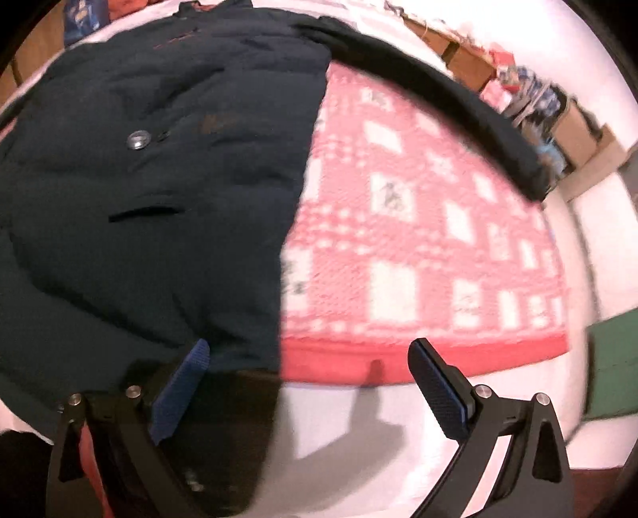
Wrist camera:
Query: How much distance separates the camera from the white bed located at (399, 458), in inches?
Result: That's 4.1 inches.
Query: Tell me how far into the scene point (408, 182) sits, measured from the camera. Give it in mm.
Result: 176 millimeters or so.
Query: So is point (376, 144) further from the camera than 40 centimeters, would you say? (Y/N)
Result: N
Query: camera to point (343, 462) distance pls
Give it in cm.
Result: Somewhere near 9.9 centimeters.
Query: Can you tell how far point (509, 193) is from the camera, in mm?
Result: Depth: 237 millimeters.
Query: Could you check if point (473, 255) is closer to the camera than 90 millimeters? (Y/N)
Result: N
